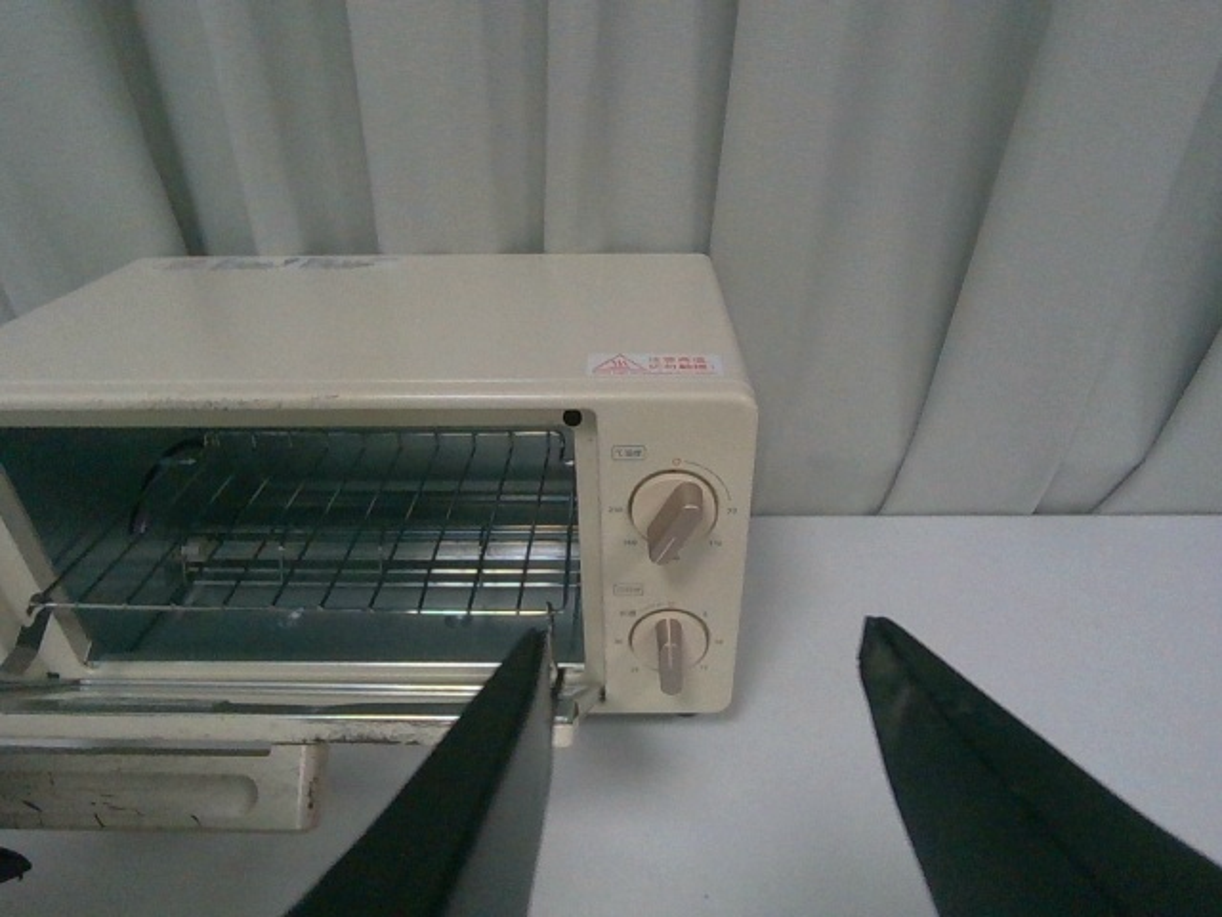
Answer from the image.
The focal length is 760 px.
Quick check: width of one of the knobs in metres? Answer: Roughly 0.034 m.
